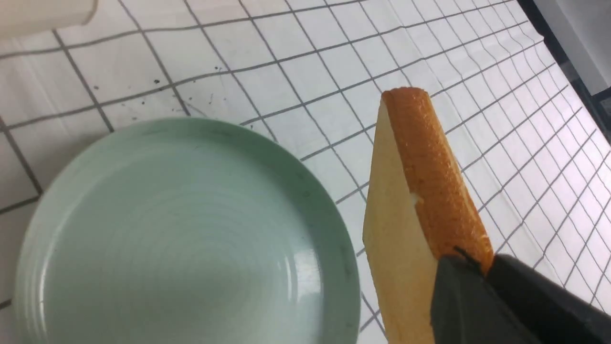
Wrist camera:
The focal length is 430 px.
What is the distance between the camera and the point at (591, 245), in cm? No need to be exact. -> 58
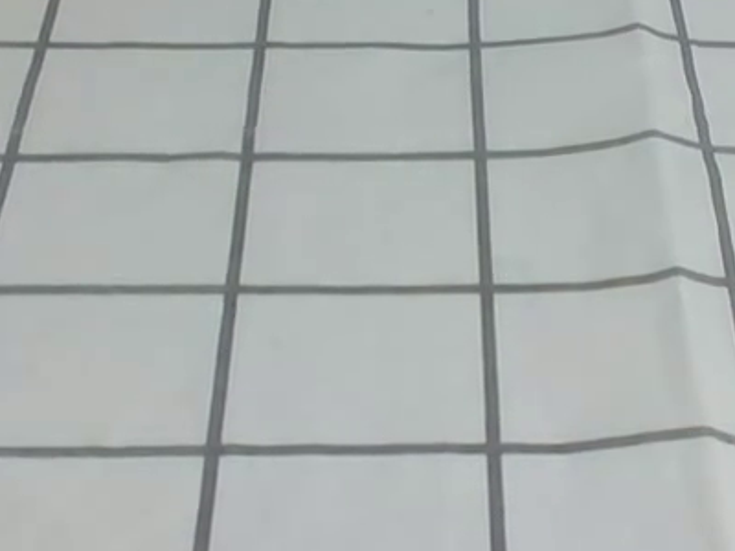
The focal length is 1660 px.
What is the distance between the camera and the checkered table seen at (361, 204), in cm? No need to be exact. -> 32
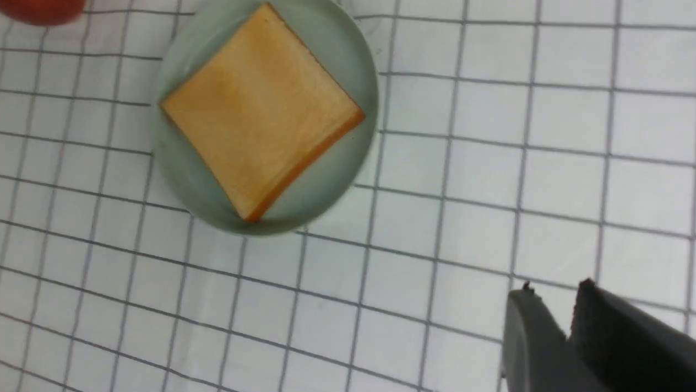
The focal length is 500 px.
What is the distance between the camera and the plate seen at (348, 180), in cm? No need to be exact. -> 34
